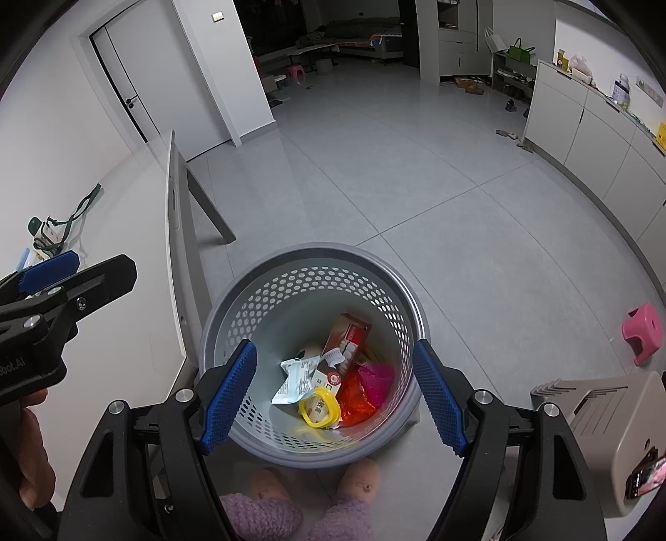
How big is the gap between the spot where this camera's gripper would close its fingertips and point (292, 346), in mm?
356

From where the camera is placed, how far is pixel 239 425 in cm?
23.1

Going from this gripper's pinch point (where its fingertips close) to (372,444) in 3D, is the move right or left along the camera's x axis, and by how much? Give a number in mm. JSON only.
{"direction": "right", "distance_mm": 33}

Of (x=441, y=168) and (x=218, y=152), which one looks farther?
(x=218, y=152)

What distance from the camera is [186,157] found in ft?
6.904

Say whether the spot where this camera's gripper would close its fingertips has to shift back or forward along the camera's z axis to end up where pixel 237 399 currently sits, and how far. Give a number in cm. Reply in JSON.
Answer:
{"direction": "back", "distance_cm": 4.0}

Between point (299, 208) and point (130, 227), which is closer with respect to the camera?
point (130, 227)

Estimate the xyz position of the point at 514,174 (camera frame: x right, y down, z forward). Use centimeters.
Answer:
(122.4, -74.5, 130.6)

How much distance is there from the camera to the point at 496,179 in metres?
1.297

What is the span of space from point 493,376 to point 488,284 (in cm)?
40.5

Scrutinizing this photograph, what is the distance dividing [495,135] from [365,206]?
58.64 inches

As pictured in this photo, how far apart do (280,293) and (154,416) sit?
30.8cm

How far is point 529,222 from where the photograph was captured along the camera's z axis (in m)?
1.100

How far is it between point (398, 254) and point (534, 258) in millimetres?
730

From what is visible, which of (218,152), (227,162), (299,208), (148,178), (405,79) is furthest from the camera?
(405,79)

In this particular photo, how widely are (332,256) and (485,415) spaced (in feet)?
0.907

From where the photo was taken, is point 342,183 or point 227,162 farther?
point 227,162

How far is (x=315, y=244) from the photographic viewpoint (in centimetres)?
32.4

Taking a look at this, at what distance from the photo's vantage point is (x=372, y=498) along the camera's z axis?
62.6cm

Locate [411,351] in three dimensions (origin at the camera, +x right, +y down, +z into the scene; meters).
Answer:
(0.083, 0.073, 0.261)

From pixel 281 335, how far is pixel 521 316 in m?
1.003

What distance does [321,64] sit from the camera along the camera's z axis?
2.897 metres

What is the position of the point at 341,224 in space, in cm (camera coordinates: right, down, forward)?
(3.6, -30.2, 128.7)

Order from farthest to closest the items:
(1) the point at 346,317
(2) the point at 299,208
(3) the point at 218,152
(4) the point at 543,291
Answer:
(3) the point at 218,152, (2) the point at 299,208, (4) the point at 543,291, (1) the point at 346,317

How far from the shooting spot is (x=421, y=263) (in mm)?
1095

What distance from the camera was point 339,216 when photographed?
1319mm

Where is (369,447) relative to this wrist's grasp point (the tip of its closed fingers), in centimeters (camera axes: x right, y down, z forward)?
(3.1, 11.1, 6.7)
